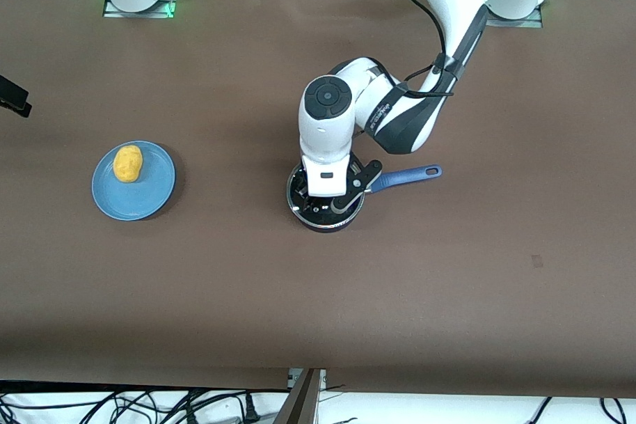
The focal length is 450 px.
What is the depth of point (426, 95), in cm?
67.5
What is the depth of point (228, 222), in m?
1.07
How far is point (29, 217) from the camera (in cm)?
107.4
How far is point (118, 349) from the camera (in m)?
0.98
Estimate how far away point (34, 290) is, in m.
1.02
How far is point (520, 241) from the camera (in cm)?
105.7
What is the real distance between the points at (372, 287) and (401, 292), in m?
0.07
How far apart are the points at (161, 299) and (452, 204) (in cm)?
70.7
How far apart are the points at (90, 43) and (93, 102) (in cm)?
18.3
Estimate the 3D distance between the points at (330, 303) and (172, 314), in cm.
35.0
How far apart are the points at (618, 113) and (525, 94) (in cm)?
24.1
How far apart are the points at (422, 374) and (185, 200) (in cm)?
66.1
